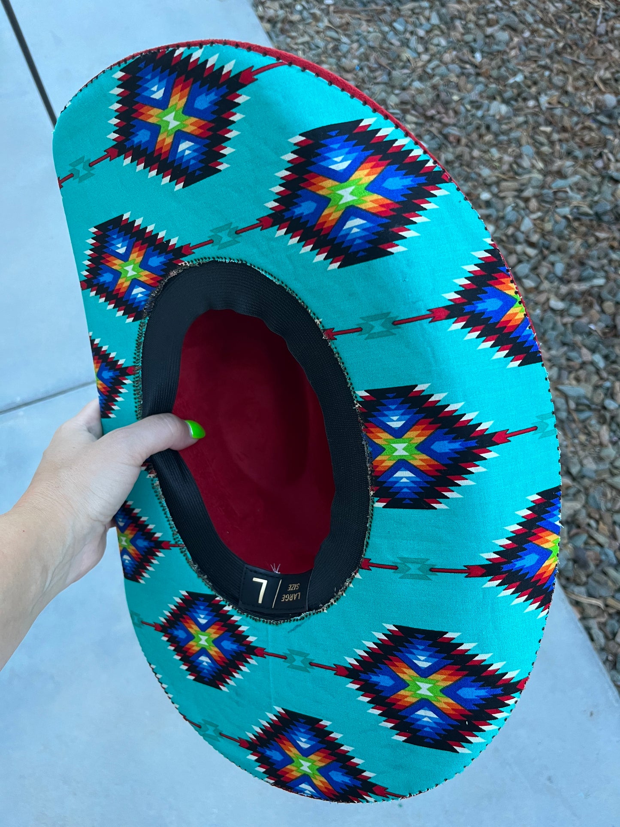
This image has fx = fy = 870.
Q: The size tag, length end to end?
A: ~38 millimeters
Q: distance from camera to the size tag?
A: ~499 millimeters
